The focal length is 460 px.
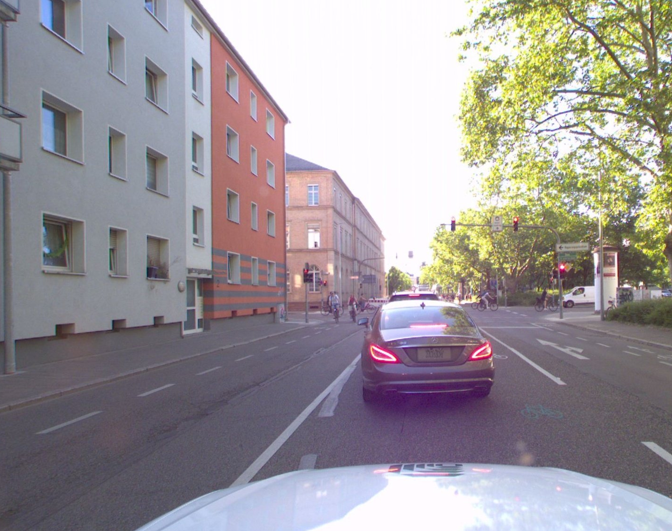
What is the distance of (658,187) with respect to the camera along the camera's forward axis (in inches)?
597

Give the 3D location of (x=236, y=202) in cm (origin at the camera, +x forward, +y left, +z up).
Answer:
(2229, 435, 280)

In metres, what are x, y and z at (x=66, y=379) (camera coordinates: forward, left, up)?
(9.76, 5.05, -2.19)

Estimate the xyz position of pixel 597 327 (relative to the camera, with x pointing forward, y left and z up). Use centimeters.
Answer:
(1688, -1064, -249)

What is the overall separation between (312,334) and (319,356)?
7.58m

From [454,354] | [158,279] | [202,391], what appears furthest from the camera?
[158,279]

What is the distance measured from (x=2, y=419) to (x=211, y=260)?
12.7 metres

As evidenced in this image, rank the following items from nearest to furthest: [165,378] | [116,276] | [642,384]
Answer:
1. [642,384]
2. [165,378]
3. [116,276]

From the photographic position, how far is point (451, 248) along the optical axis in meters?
68.7

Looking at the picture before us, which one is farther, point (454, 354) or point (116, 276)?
point (116, 276)

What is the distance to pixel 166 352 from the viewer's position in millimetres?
13684

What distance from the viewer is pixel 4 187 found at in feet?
35.1

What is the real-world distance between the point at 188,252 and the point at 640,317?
17.9 m

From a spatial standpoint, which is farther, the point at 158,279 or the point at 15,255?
the point at 158,279

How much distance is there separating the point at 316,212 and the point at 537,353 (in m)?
36.9

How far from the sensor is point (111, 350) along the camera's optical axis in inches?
544

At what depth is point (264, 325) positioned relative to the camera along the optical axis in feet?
80.9

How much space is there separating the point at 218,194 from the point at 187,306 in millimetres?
5094

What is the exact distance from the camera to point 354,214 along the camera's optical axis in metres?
58.0

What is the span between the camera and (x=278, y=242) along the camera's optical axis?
27649 mm

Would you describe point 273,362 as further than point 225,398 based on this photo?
Yes

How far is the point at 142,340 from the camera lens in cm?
1517

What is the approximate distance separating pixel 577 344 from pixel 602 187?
32.3ft
